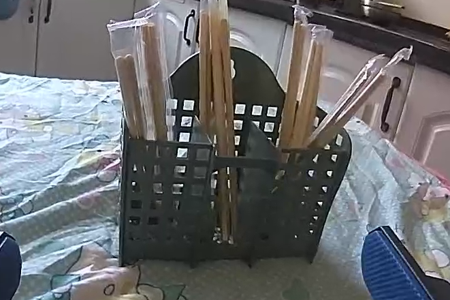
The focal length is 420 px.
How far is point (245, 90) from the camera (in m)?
0.361
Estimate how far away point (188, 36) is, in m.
1.459
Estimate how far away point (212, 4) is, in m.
0.332
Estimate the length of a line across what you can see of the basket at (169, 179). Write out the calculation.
Actual span: about 17.7 cm
Opposite edges: (234, 258), (236, 47)
Apparent span = sqrt((236 - 234)^2 + (258 - 47)^2) = 211 px
